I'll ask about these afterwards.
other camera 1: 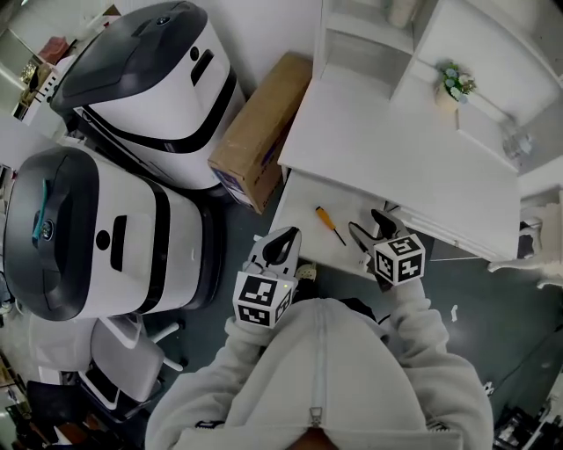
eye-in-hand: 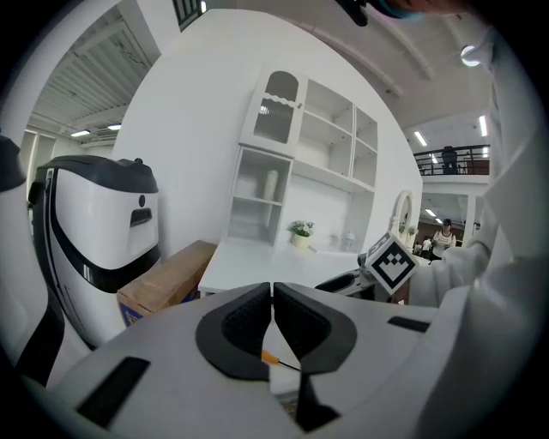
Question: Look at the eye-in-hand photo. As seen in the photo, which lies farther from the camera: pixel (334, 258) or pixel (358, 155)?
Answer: Of pixel (334, 258) and pixel (358, 155), the one farther from the camera is pixel (358, 155).

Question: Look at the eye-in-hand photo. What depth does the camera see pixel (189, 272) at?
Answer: In camera coordinates, pixel (189, 272) has a depth of 44 centimetres.

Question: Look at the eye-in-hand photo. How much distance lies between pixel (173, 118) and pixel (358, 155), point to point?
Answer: distance from pixel (173, 118) to pixel (358, 155) is roughly 147 centimetres

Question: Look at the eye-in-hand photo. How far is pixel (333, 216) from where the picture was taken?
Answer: In camera coordinates, pixel (333, 216) has a depth of 102 centimetres.

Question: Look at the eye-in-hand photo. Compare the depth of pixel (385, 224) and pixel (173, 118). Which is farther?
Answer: Measured from the camera, the farther of pixel (385, 224) and pixel (173, 118) is pixel (385, 224).

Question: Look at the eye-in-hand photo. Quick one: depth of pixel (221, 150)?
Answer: Pixel (221, 150) sits 76 centimetres from the camera.

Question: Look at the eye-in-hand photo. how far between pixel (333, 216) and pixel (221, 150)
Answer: The estimated distance from pixel (221, 150) to pixel (333, 216) is 98 centimetres.

